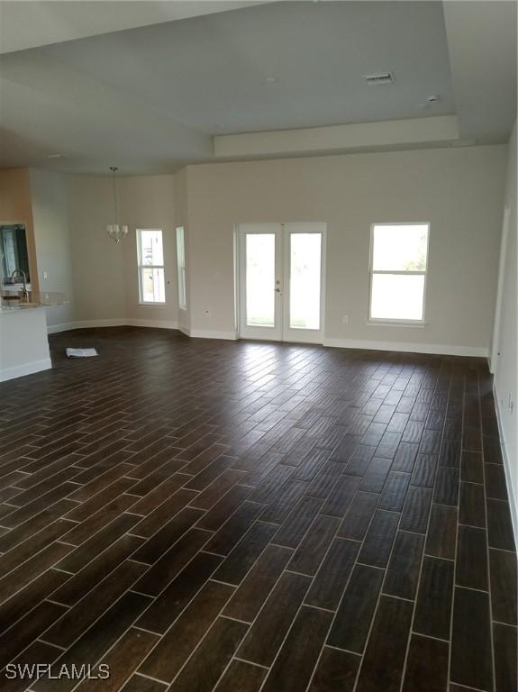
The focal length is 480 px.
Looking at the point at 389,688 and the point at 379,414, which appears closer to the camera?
the point at 389,688

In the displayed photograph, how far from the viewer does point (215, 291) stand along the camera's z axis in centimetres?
843

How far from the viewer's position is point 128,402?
5.09m

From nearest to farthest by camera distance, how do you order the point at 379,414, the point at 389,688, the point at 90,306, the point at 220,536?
the point at 389,688, the point at 220,536, the point at 379,414, the point at 90,306

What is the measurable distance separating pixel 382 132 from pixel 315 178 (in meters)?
1.25

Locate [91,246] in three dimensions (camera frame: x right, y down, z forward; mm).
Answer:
(-3317, -1970, 9586)

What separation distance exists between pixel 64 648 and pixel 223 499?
1297 millimetres

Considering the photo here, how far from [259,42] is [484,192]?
402 centimetres

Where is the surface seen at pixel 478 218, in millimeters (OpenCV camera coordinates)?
(3055, -1772, 6730)

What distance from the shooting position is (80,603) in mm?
2195

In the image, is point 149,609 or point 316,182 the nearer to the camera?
point 149,609

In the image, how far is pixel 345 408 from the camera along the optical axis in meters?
4.84

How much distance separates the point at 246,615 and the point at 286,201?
6638mm

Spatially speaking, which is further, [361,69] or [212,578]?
[361,69]

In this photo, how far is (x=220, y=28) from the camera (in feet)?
12.6

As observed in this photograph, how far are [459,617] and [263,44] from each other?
4365mm

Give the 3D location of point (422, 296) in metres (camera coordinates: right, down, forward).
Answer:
(2.45, -0.73, 7.22)

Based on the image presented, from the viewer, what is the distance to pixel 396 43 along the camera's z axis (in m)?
4.14

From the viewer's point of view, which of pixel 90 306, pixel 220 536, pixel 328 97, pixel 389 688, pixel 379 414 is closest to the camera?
pixel 389 688

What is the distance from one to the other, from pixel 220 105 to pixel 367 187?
2.55 m

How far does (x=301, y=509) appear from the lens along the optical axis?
9.80 ft

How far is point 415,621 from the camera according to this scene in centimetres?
208

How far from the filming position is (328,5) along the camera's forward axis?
137 inches
